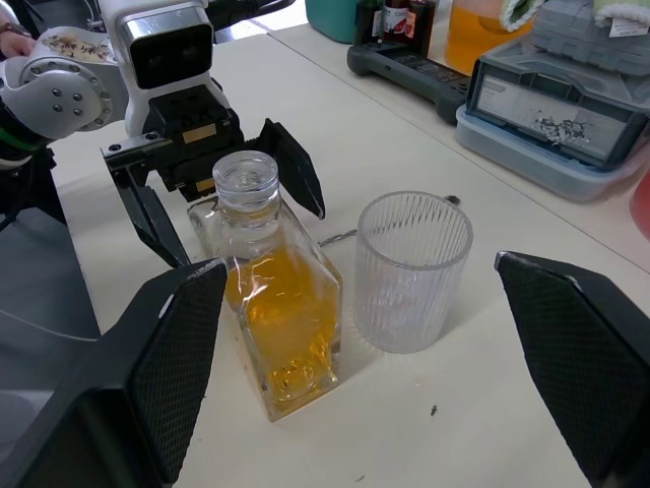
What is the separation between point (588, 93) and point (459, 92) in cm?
15.0

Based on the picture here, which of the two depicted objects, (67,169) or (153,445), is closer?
(153,445)

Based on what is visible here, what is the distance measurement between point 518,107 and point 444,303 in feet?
0.866

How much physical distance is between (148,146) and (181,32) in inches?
2.45

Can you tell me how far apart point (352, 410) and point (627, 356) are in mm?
216

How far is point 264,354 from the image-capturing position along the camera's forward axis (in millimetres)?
203

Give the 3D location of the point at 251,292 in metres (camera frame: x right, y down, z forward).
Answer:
(-0.035, 0.024, 0.184)

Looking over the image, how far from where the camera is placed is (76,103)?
0.259 metres

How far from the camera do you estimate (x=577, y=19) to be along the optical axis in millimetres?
374

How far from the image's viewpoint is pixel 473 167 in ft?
1.432

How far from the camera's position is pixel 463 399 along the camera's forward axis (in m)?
0.259

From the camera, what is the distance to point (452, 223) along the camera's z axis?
0.254m

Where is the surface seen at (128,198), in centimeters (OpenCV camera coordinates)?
(-10.3, -2.1, 20.6)

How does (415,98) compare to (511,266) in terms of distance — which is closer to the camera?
(511,266)

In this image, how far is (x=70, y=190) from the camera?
404mm

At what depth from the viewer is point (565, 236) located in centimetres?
36.0

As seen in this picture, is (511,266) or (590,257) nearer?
(511,266)

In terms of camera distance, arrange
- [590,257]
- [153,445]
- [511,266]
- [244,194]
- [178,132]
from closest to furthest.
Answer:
[153,445] → [511,266] → [244,194] → [178,132] → [590,257]

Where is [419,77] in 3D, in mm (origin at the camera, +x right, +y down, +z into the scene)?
(118, -204, 506)

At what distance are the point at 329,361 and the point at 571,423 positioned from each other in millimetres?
177

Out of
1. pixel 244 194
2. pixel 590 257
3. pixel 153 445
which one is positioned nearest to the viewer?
pixel 153 445

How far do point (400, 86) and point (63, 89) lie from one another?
42.8 cm

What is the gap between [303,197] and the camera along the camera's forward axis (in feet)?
0.853
